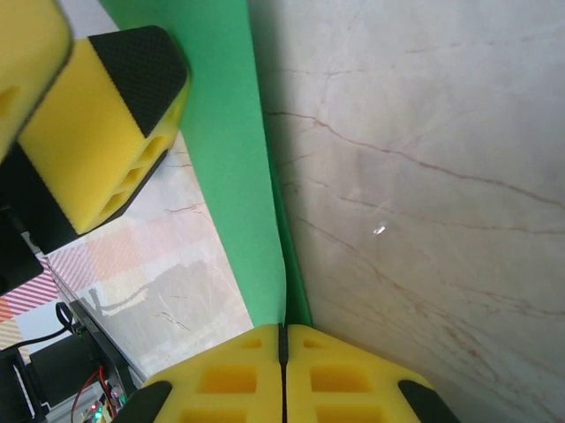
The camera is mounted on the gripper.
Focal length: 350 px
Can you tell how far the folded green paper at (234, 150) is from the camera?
3.5 in
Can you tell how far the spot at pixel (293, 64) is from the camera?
2.8 in
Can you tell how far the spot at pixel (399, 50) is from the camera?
2.1 in
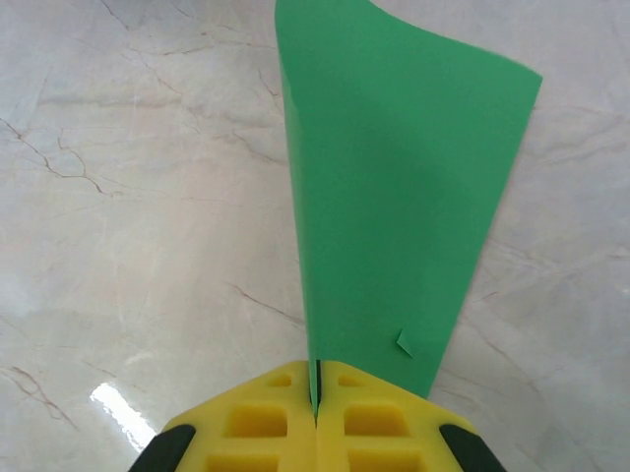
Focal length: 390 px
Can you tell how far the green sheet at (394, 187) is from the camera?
5.1 in
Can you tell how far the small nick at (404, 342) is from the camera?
4.4 in
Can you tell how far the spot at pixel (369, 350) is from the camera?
4.5 in
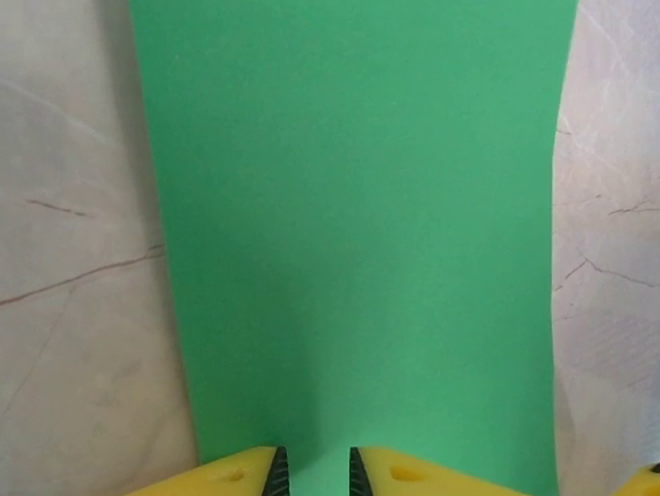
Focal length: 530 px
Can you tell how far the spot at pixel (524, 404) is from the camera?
5.3 in
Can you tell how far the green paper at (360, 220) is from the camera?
3.8 in
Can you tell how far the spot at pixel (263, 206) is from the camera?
3.3 in
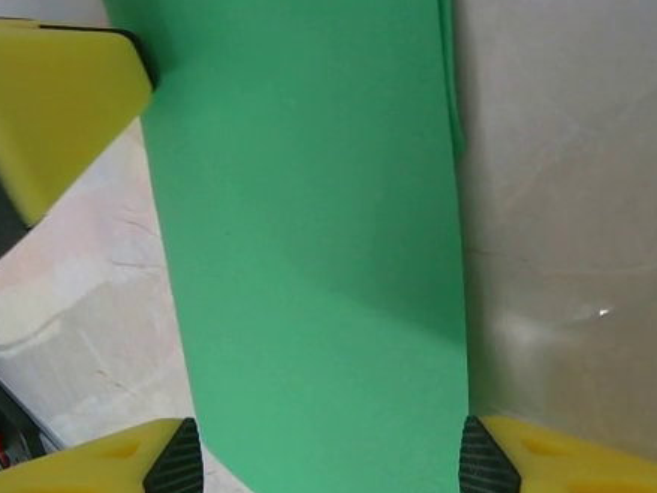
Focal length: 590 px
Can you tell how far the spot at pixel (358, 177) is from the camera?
4.1 in
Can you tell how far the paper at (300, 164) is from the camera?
4.4 in
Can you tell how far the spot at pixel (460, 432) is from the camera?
4.3 in
